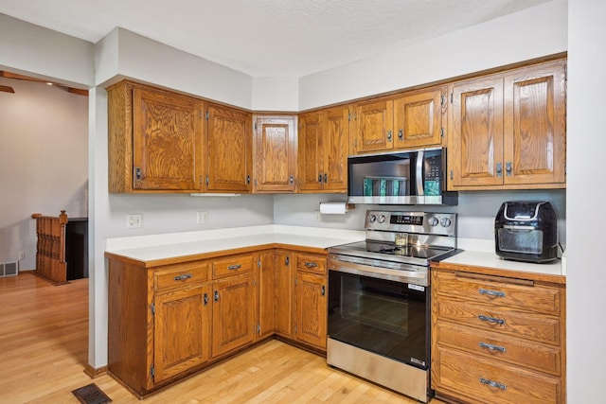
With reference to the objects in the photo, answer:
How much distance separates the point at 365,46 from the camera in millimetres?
2604

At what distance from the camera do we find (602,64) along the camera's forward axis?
160 cm

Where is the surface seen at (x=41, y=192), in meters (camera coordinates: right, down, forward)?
(-4.39, -0.16, 5.83)

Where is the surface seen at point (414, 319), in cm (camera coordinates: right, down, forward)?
(71, 75, 223)

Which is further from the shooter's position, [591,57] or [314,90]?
[314,90]

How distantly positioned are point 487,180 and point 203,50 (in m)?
2.28

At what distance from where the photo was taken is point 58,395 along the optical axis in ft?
7.34

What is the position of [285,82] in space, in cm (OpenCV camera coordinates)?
(-16, -112, 327)

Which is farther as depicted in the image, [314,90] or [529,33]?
[314,90]

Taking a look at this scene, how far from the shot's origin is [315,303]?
2.79 metres

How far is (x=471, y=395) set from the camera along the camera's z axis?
2055 mm

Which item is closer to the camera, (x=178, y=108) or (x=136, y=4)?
(x=136, y=4)

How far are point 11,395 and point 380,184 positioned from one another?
9.38 ft

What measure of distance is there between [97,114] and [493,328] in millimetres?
2971

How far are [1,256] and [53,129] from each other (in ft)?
7.25

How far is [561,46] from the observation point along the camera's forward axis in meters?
1.97

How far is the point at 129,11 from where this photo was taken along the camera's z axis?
2.12m

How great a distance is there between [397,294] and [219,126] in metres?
1.99

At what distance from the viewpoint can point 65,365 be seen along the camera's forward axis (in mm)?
2619

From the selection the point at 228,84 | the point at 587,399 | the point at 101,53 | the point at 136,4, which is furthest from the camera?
the point at 228,84

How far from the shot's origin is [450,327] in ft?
6.97

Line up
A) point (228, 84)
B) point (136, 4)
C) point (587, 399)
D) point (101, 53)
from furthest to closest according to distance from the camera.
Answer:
point (228, 84), point (101, 53), point (136, 4), point (587, 399)

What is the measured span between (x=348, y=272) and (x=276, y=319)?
92cm
